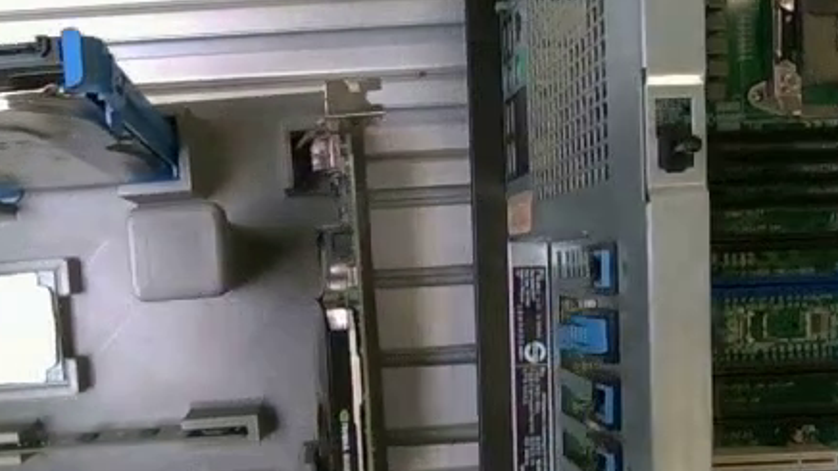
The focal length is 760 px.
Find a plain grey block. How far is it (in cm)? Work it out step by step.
Position in the image: (179, 250)
Opposite edges: (129, 254), (229, 246)
Size in the image = sqrt((229 - 129)^2 + (254 - 246)^2) = 100 px
Real size ≈ 3.0 cm
Distance = focal length * real size / size in the image = 760 * 3.0 / 100 = 22.8 cm
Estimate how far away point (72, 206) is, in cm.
36.3
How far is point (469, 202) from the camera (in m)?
0.375
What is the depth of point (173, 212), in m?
0.225
